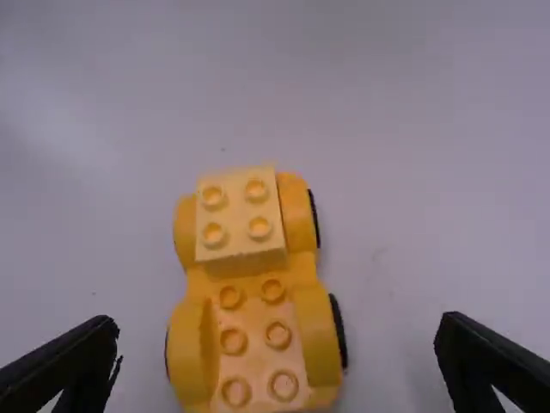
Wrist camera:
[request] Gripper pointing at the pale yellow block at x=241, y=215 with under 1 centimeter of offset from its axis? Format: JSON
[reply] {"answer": false}
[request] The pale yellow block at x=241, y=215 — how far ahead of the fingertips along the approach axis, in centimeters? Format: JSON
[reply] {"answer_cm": 4.1}
